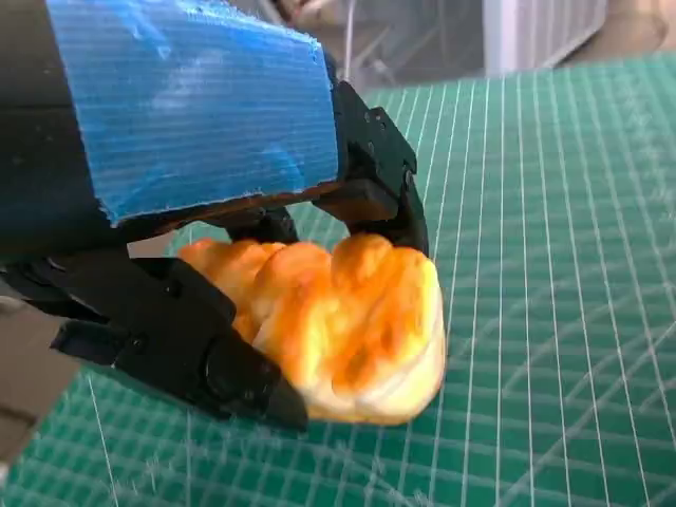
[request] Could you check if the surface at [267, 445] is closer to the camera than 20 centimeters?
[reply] Yes.
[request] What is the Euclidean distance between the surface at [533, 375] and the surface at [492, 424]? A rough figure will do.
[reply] Approximately 2 centimeters.
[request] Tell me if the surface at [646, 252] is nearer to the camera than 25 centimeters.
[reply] Yes.
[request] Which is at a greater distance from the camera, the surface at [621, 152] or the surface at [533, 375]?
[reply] The surface at [621, 152].
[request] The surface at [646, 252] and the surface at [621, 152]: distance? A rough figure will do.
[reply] Approximately 7 centimeters.
